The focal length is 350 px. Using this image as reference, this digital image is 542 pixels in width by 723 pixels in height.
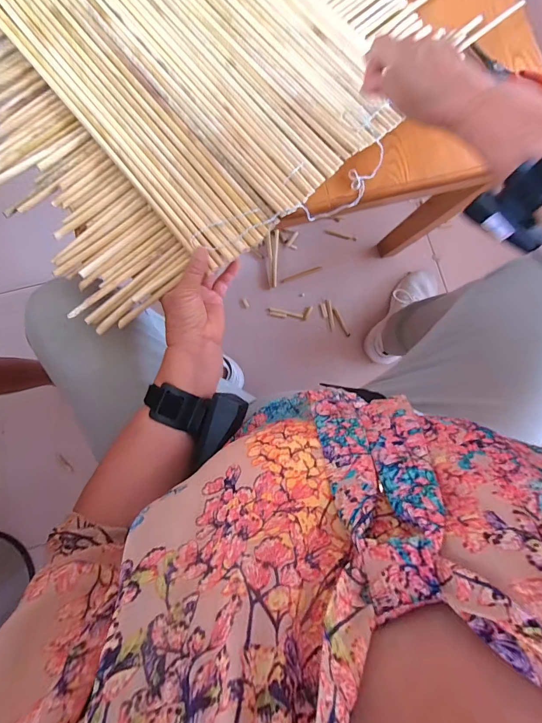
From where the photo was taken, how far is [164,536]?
222mm

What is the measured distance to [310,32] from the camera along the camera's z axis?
0.39m

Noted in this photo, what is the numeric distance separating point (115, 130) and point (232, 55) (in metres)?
0.18

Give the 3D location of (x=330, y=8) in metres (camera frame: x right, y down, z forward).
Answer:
(0.079, -0.462, 0.399)

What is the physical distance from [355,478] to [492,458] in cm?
9.0

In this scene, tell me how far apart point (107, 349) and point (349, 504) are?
0.30 metres

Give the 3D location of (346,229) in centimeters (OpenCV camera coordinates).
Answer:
(19.0, -35.0, 88.5)

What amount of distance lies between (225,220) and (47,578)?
0.34 m

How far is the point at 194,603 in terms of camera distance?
192 millimetres

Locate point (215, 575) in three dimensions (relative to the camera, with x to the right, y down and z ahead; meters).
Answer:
(-0.031, 0.109, 0.199)

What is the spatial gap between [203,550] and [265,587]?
45 mm

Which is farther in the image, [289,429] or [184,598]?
[289,429]

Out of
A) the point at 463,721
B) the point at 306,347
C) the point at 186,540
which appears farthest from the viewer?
the point at 306,347

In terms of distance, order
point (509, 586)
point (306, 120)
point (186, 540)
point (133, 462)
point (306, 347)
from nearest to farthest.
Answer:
point (509, 586), point (186, 540), point (133, 462), point (306, 120), point (306, 347)

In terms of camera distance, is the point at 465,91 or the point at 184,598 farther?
the point at 465,91

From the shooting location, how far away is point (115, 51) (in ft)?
1.19

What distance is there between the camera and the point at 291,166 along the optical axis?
1.265ft

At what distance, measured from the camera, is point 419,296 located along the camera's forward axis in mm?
859

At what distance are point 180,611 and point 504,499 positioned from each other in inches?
7.14

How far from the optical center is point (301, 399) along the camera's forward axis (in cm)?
38.1

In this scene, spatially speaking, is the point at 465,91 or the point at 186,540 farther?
the point at 465,91

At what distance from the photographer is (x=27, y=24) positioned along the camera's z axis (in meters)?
0.35

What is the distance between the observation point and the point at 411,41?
0.28 meters
